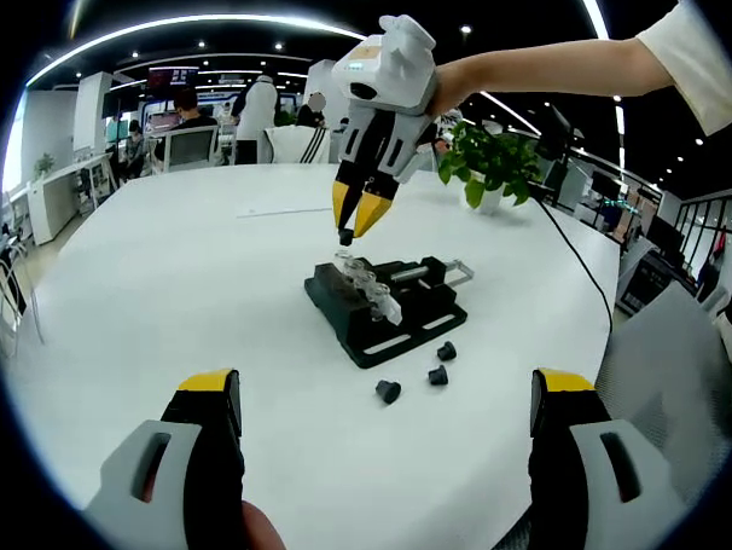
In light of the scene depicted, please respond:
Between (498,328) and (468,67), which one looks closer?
(468,67)

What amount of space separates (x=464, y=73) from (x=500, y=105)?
6050mm

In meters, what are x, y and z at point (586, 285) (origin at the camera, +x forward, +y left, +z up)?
(0.435, -0.514, -0.032)

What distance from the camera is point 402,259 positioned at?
15.90 inches

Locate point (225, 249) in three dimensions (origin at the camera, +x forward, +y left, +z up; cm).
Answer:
(35.0, 21.7, 3.7)

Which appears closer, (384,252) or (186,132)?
(384,252)

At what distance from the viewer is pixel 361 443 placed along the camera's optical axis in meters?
0.15

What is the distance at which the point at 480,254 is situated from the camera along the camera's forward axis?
472 mm

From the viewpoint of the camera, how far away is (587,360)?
23.3 cm

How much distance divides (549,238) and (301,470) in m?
0.91

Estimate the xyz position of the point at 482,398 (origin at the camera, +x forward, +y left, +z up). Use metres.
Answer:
(0.194, -0.103, -0.113)

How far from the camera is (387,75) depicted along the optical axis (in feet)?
0.44

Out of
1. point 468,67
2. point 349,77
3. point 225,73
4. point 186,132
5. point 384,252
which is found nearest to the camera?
point 349,77

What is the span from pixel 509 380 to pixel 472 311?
113 millimetres

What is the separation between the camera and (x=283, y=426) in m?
0.16

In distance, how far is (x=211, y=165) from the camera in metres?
1.63

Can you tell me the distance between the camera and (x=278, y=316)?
0.26m

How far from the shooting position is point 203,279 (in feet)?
0.92

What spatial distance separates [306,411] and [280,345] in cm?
7.3

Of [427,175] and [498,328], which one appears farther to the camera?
[427,175]

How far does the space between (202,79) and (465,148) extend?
22.509ft

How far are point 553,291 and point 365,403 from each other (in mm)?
408

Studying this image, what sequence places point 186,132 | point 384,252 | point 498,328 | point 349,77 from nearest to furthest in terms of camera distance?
point 349,77, point 498,328, point 384,252, point 186,132
